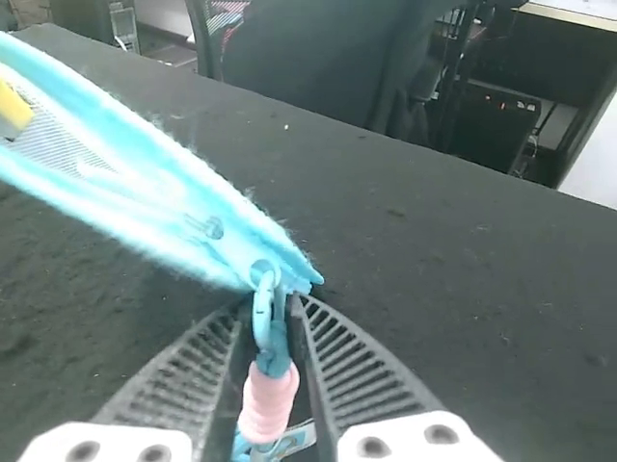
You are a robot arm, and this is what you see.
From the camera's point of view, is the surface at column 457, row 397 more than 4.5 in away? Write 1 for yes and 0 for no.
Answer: 1
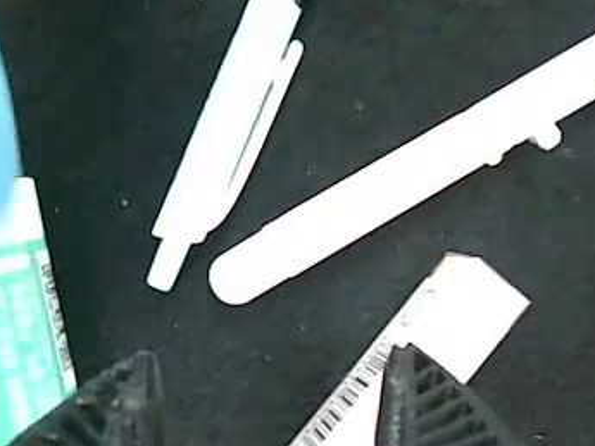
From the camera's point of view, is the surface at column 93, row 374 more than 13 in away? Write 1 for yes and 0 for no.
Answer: 0
